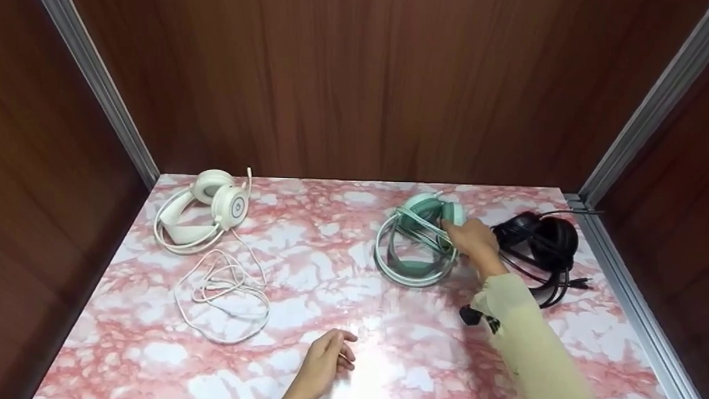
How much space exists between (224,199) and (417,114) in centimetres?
49.0

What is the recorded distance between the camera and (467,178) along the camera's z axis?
0.975 metres

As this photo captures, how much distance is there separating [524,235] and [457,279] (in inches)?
6.67

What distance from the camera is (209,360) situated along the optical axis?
651 mm

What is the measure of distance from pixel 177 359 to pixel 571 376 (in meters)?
0.633

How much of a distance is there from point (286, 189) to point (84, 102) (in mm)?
491

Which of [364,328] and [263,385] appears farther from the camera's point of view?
[364,328]

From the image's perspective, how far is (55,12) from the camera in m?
0.629

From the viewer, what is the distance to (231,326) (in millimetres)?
692

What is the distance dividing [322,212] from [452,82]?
1.400 feet

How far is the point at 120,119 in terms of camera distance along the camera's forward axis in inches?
32.17

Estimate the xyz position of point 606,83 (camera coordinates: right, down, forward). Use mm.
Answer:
(519, -240, 772)

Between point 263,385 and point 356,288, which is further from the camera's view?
point 356,288

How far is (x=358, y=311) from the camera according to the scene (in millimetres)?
732

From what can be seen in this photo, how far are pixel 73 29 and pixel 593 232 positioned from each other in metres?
1.238

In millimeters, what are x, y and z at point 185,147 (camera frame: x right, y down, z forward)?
(-455, -139, 926)

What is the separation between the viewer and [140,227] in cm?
85.6

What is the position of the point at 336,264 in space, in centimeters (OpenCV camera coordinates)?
(-4.3, 14.6, 80.2)

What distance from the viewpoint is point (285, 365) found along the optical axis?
0.653 m

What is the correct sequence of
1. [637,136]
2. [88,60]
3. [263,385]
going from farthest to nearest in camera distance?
1. [637,136]
2. [88,60]
3. [263,385]

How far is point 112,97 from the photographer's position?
0.778 metres

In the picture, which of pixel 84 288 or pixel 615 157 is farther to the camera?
pixel 615 157

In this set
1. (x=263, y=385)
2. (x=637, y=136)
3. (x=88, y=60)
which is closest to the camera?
(x=263, y=385)
